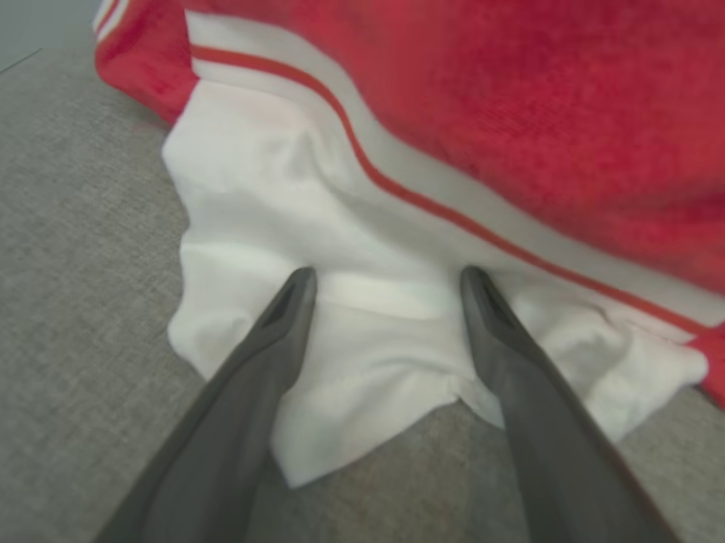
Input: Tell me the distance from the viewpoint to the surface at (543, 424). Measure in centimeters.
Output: The depth is 6.4 cm.
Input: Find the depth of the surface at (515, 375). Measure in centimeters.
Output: 7.3 cm, roughly.
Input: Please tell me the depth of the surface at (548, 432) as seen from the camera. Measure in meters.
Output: 0.063 m from the camera.
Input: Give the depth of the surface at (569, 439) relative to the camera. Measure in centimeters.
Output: Depth: 6.0 cm.
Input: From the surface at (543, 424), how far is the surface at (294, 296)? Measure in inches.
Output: approx 2.3 in
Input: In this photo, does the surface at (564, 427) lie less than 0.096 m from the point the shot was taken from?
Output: Yes
